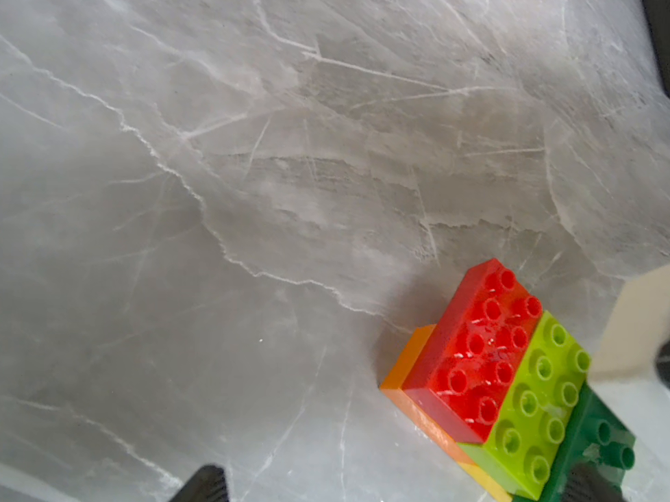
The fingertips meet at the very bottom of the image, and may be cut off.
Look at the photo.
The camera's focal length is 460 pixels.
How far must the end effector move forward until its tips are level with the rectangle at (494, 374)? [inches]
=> 2.9in
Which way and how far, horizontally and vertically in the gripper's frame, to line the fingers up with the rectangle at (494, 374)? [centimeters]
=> Right by 3.9cm, down by 3.8cm
